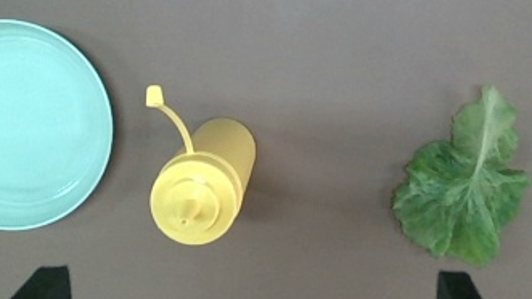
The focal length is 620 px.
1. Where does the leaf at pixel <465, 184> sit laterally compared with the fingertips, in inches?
To be in line with the leaf at pixel <465, 184>, the fingertips should slide 6.6 inches to the right.
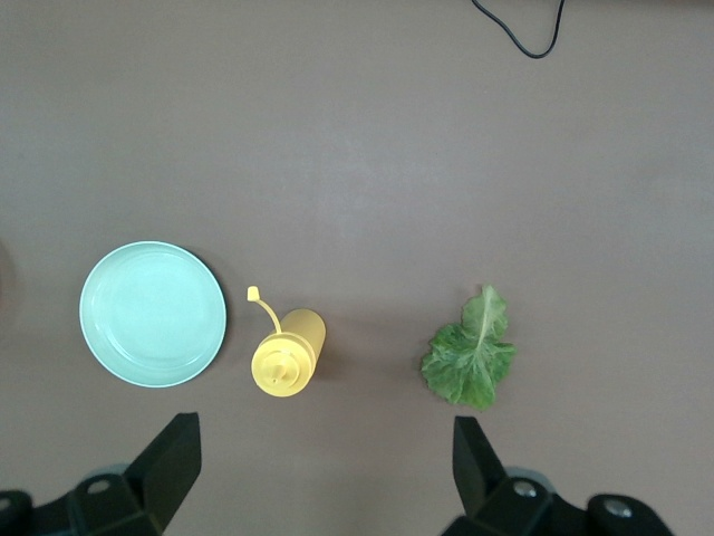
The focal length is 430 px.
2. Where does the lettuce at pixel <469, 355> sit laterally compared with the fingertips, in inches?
To be in line with the lettuce at pixel <469, 355>, the fingertips should slide 6.3 inches to the right.
